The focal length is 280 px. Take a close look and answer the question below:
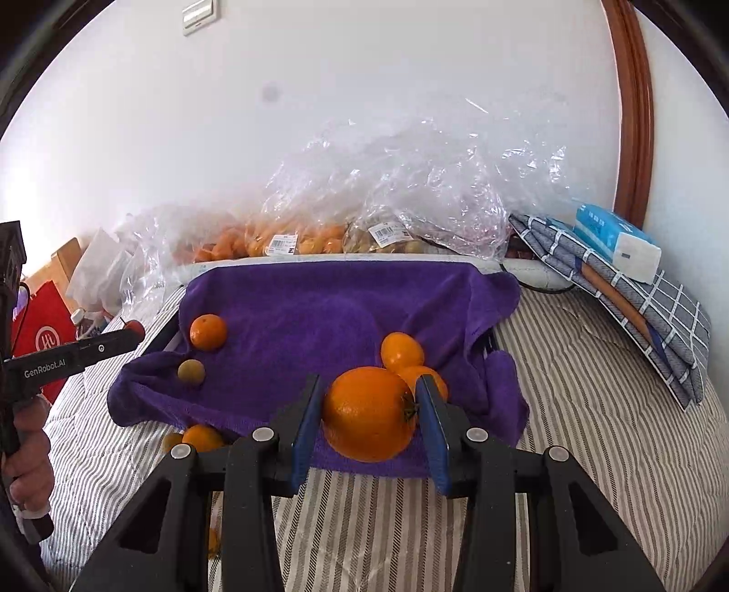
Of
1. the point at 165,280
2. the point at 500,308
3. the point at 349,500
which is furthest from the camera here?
the point at 165,280

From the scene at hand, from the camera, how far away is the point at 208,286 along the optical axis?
1.021 feet

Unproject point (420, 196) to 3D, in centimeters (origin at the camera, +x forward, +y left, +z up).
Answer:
(34.9, -6.7, 15.2)

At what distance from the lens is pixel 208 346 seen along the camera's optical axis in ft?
0.811

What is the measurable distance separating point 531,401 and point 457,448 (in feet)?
0.510

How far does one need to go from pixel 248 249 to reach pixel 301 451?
16.25 inches

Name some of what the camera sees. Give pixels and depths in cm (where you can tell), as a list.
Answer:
- large orange (369,415): 9.9 cm
- yellow-green fruit (192,372): 21.1 cm
- tissue pack (615,242)

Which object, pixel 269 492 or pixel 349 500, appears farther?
pixel 349 500

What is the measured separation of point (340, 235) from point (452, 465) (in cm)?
36.2

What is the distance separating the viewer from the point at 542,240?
11.08 inches

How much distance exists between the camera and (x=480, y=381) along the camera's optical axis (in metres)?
0.185

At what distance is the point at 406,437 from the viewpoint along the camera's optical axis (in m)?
0.104

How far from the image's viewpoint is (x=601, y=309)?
26.0 centimetres

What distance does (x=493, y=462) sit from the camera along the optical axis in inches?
2.50

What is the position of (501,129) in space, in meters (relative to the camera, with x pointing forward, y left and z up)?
(0.309, -0.189, 0.259)

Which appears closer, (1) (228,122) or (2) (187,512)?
(2) (187,512)

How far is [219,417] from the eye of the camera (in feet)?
0.532

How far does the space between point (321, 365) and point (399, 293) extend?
11.4 cm
